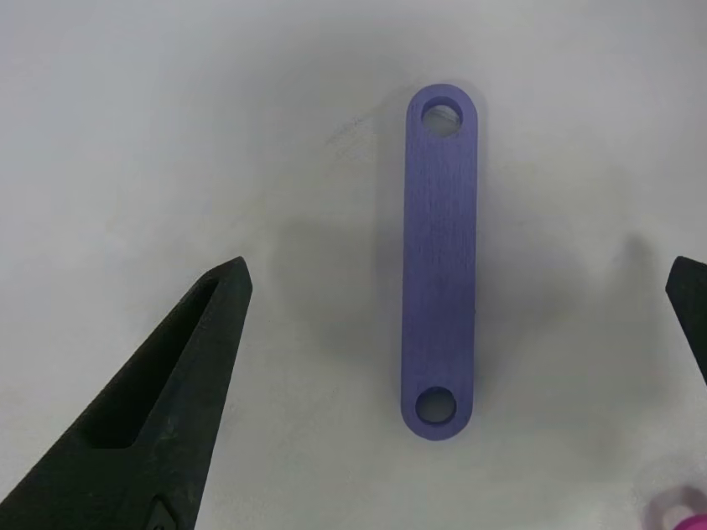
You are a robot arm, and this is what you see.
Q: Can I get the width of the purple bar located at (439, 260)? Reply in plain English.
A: The width of the purple bar located at (439, 260) is 1.8 cm.
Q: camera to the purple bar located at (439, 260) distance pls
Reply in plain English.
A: The purple bar located at (439, 260) appears at a camera distance of 13.3 cm.
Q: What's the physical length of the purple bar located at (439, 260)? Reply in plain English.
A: Physically, the purple bar located at (439, 260) is about 8.8 cm in length.
